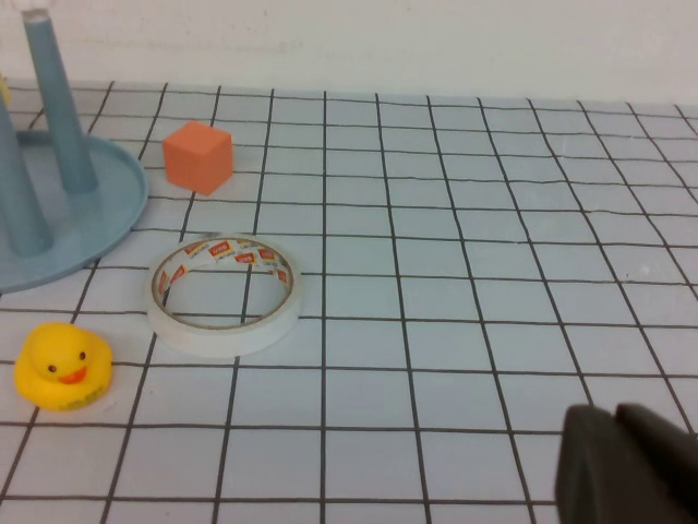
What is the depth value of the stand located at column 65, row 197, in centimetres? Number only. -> 46
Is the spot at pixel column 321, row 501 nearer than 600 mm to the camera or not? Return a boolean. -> True
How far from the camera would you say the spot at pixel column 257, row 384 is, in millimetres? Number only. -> 353
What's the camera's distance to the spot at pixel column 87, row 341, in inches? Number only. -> 13
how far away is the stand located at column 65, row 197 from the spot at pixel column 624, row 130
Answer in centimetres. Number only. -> 47
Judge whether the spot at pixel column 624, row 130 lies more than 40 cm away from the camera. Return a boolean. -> True
